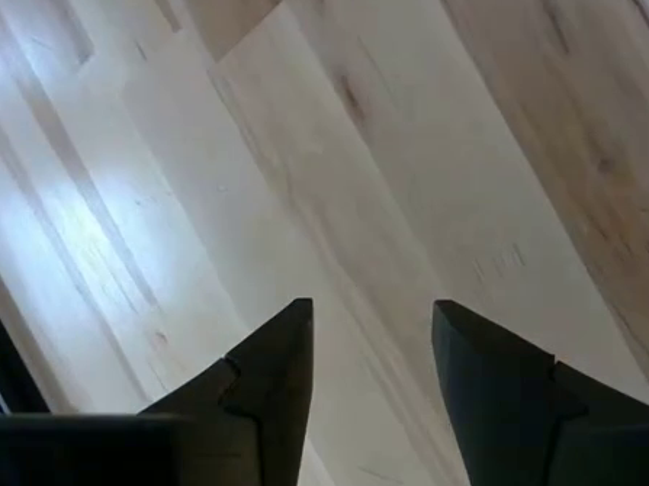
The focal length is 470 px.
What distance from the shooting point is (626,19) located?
124 millimetres

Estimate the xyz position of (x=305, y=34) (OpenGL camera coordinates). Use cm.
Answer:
(-0.7, 7.4, -16.7)

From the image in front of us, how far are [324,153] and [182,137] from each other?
2.70 inches

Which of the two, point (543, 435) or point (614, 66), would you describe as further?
point (614, 66)

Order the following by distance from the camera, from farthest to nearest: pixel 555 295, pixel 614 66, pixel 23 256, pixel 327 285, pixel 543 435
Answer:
1. pixel 23 256
2. pixel 327 285
3. pixel 555 295
4. pixel 614 66
5. pixel 543 435

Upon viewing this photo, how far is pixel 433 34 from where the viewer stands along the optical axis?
0.147 meters

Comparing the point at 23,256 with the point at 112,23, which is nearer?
the point at 112,23

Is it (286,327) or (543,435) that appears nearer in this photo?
(543,435)

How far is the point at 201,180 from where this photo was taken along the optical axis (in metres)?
0.204

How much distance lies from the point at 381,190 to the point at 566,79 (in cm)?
6.7

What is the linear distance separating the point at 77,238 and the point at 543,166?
22.6 cm

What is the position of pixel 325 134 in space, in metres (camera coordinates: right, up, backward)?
(0.001, 0.040, -0.172)

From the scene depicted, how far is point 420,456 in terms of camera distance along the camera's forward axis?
0.607 feet

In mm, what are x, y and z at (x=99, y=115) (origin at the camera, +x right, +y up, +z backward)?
(-105, 60, -222)

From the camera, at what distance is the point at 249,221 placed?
19.7cm

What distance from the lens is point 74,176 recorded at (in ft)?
0.789

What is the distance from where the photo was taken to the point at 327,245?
0.182 metres

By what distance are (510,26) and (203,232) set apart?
0.143m

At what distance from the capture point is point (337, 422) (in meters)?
0.200

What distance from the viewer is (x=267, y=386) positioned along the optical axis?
0.066 m

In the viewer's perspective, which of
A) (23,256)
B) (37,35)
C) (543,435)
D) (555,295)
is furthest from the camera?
(23,256)

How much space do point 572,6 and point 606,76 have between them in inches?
0.85

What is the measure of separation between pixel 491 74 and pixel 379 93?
0.037 meters
